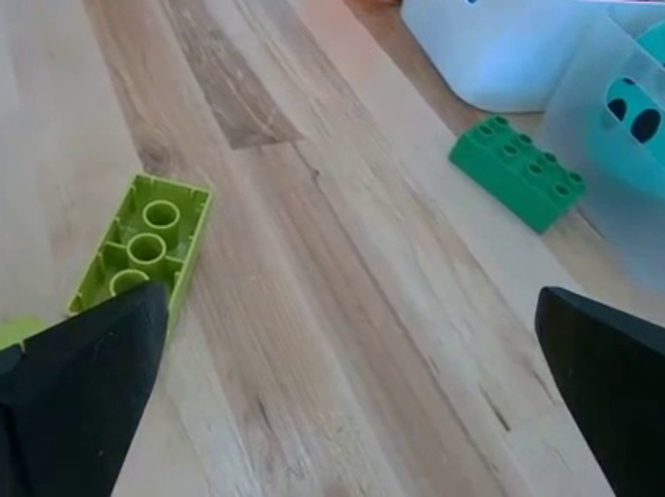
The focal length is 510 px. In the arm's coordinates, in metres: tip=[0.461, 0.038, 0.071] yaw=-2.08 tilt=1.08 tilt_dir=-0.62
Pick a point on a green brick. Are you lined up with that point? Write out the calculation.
Green brick: pixel (520, 174)
Going straight down, the gripper lands at: (290, 431)
Error right in the picture ≈ 0.112 m
Error up in the picture ≈ 0.126 m
Picture right, in the arm's axes = (cos(yaw), sin(yaw)) = (cos(-2.08), sin(-2.08)) = (-0.487, -0.873)
Picture up, in the arm's axes = (-sin(yaw), cos(yaw)) = (0.873, -0.487)
Move = error right × picture right + error up × picture up = 0.112 × (-0.487, -0.873) + 0.126 × (0.873, -0.487) = (0.055, -0.159) m
Target = tip + move = (0.461, 0.038) + (0.055, -0.159) = (0.516, -0.121) m
Distance to move = √(0.055² + (-0.159)²) = 0.168 m
Lined up (within 0.02 m)? 0.168 ≥ 0.02, so no
